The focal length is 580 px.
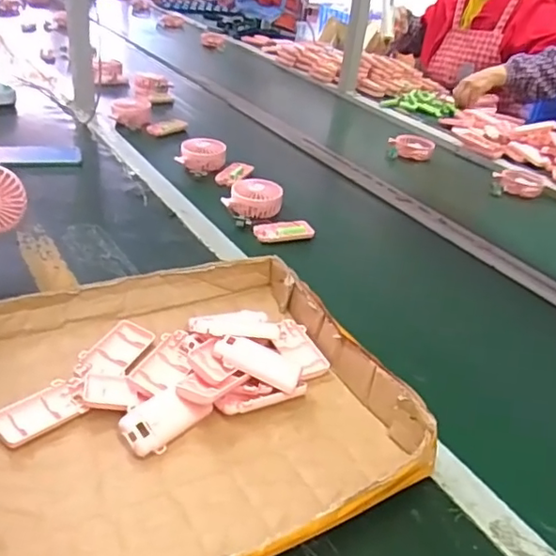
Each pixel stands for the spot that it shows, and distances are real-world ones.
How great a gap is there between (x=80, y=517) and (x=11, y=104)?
1.042 meters

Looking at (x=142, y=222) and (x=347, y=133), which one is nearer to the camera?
(x=142, y=222)

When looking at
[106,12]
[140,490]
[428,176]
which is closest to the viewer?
[140,490]

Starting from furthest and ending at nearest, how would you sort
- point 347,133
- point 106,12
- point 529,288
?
1. point 106,12
2. point 347,133
3. point 529,288

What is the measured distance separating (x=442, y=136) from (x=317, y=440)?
3.234ft

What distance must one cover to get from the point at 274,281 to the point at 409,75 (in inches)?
45.13

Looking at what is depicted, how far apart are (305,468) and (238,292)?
263mm

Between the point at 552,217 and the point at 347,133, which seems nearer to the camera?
the point at 552,217

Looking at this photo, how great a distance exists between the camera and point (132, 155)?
1095mm

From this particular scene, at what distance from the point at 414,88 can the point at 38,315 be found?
1.276 m

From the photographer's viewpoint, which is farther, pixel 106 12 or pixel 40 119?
pixel 106 12

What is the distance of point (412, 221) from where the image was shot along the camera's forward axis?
100.7 cm

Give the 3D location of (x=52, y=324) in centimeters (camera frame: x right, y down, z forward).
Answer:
(-25.2, 5.2, 64.6)

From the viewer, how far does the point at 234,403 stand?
57.2cm

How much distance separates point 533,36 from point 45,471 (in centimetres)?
158.1

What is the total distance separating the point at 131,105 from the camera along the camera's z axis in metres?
1.263

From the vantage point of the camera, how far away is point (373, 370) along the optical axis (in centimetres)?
59.7

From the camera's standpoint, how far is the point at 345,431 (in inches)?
22.80

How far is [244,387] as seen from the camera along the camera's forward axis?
58.6cm

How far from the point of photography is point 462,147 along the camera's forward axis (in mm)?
1310

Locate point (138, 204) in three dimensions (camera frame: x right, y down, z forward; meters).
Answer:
(-0.231, -0.122, 0.958)

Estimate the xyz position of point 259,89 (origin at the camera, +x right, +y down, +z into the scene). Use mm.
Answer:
(-64, -657, 2020)

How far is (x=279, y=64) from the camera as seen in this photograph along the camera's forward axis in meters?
1.764
